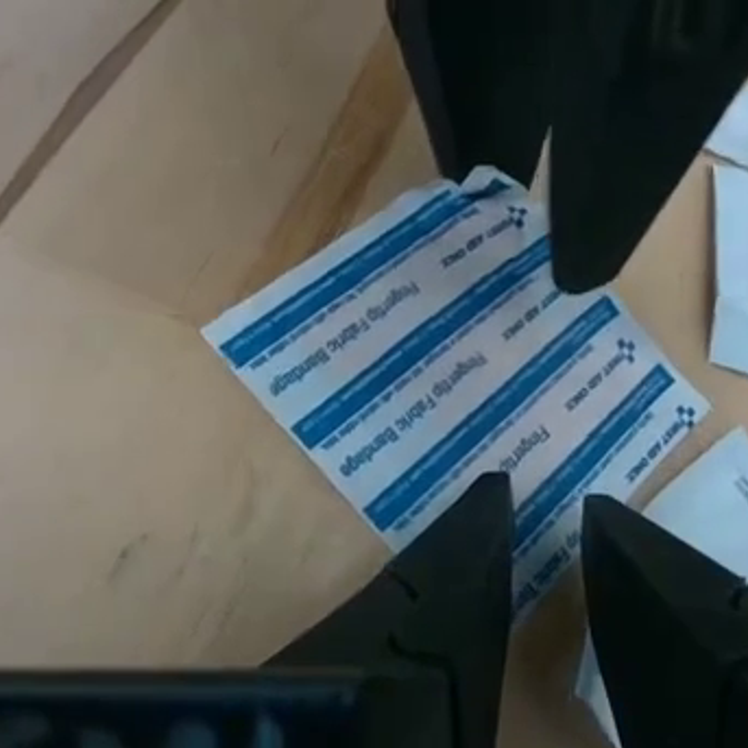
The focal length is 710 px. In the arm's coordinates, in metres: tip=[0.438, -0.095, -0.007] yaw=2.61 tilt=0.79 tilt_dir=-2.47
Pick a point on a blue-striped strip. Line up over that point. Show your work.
Blue-striped strip: at (493, 415)
Where the gripper would land: (537, 521)
Offset right in the picture ~ -0.007 m
Offset up in the picture ~ 0.017 m
Picture right, in the arm's axes = (cos(yaw), sin(yaw)) = (cos(2.61), sin(2.61)) = (-0.862, 0.507)
Picture up, in the arm's axes = (-sin(yaw), cos(yaw)) = (-0.507, -0.862)
Move = offset right * picture right + offset up * picture up = -0.007 * (-0.862, 0.507) + 0.017 * (-0.507, -0.862) = (-0.003, -0.018) m
Target = tip + move = (0.438, -0.095) + (-0.003, -0.018) = (0.435, -0.113) m
Distance to move = sqrt((-0.003)**2 + (-0.018)**2) = 0.018 m
Lined up before the move (within 0.02 m)? 0.018 < 0.02, so yes
